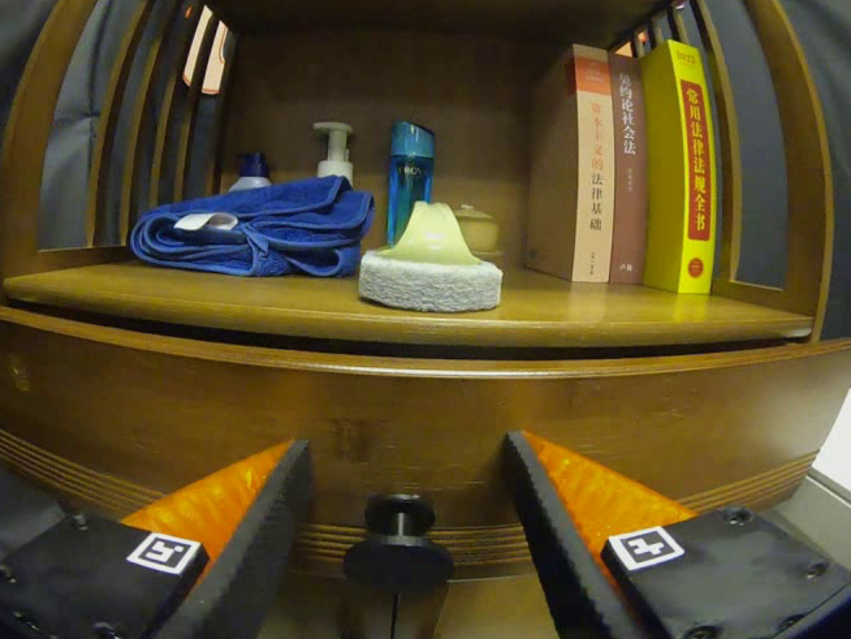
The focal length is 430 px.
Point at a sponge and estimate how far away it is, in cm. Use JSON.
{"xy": [430, 264], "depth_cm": 21.6}
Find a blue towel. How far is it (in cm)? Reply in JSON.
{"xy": [255, 229], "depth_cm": 30.1}
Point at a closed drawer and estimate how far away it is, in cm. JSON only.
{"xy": [392, 405], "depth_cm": 14.4}
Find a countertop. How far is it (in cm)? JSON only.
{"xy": [288, 303], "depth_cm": 21.2}
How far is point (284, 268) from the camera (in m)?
0.31
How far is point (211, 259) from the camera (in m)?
0.31
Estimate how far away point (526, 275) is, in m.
0.43
